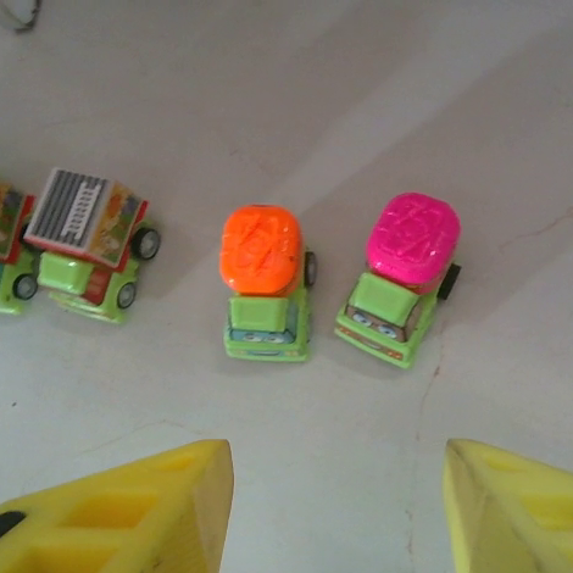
1. On a slide of this picture viewed from its reverse side, which way from the orange-topped toy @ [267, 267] is the pink-topped truck, left or right?
left
2. From which side should air be blown at the pink-topped truck to move it away from the photo's middle, right or left?
left
